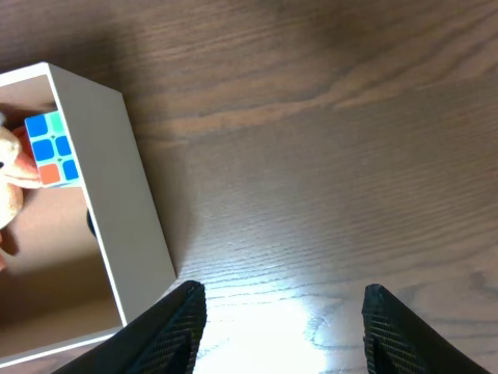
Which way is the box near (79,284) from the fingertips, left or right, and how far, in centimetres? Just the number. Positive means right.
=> -19.7
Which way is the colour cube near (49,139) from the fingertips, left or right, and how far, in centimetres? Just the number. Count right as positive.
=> -18.2
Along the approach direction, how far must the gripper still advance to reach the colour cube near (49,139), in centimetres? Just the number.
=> 17.7
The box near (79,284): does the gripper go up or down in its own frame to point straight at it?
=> down
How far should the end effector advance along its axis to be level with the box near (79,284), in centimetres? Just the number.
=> 18.1
